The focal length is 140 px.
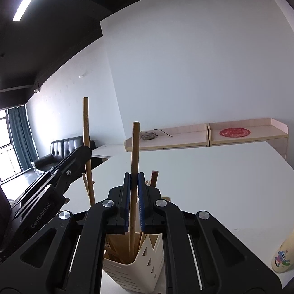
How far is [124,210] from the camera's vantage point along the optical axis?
73 millimetres

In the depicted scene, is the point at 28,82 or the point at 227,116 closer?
the point at 227,116

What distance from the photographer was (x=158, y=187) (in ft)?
1.89

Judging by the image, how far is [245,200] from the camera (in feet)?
1.15

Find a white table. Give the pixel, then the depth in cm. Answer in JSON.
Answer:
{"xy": [213, 176], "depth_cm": 54.7}

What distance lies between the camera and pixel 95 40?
1.75 metres

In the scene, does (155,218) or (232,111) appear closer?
(155,218)

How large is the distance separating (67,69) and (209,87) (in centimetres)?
268.1

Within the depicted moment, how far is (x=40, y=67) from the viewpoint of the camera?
8.028 feet

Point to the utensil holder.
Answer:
[145, 265]

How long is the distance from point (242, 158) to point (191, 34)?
1333mm

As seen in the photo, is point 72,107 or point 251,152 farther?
point 72,107

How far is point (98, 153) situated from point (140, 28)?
1846mm

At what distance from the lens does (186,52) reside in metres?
1.18

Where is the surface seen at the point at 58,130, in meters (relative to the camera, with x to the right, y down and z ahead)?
(-2.193, -0.394, 2.930)

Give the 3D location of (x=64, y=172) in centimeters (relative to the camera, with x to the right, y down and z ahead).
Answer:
(-7.2, 2.3, 10.6)

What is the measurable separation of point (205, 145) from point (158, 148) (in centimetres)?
40.6

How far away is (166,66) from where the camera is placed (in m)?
1.33

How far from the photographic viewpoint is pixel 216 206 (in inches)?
14.92
